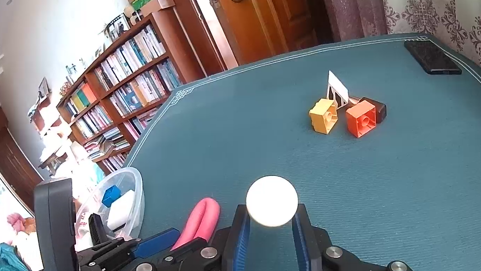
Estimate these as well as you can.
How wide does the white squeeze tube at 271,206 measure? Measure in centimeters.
2.8 cm.
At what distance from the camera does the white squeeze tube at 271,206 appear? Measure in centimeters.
10.9 cm.
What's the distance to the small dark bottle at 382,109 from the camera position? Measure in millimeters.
234 mm.
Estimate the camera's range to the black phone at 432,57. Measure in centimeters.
29.4 cm.
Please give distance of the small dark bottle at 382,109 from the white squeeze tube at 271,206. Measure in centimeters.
20.2 cm.
